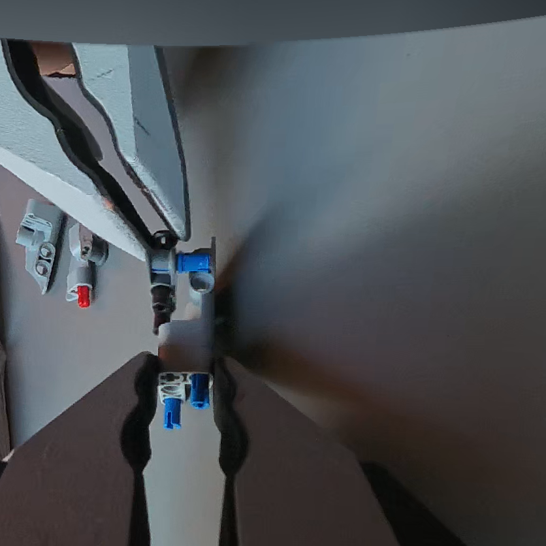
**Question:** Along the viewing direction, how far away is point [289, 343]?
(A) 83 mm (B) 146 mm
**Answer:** B

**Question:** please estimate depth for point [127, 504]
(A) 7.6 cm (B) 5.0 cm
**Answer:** A

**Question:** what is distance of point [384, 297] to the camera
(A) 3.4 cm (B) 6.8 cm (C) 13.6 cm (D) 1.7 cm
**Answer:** C

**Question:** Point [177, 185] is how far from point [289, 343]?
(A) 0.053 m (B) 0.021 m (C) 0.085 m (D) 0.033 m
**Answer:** A

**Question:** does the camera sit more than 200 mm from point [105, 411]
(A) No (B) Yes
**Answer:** A

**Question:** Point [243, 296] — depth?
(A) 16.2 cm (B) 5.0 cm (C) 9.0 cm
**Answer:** A

